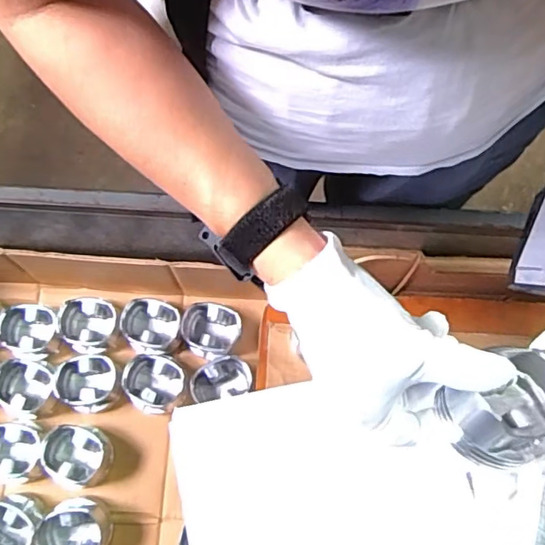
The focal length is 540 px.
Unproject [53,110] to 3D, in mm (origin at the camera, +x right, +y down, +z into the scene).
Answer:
(-538, -395, 1354)

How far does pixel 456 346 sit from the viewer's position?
31.7cm

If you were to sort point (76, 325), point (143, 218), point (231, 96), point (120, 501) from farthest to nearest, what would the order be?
1. point (76, 325)
2. point (120, 501)
3. point (143, 218)
4. point (231, 96)

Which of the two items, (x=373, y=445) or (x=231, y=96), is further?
(x=373, y=445)

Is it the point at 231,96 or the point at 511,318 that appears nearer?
the point at 231,96

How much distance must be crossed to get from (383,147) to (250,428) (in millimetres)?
373

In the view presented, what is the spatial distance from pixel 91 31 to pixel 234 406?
43.5cm

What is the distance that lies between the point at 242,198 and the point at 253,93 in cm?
8.5

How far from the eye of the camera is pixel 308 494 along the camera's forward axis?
590mm

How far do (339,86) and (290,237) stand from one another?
0.306ft

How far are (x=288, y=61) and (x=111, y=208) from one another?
292 millimetres

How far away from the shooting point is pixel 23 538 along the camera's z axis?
612 millimetres

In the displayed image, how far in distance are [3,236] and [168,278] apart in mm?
192

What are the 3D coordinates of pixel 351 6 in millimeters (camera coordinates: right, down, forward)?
(36, -122, 259)

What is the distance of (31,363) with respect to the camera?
2.195 ft

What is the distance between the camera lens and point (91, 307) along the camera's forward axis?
70.2 centimetres

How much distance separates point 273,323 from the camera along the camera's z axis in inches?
26.24

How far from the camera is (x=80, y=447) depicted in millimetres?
645

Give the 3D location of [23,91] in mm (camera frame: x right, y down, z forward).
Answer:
(-617, -445, 1369)

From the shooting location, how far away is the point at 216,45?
0.35 m

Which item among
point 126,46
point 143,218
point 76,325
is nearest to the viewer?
point 126,46

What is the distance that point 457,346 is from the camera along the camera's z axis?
0.32 m

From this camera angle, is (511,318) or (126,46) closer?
(126,46)
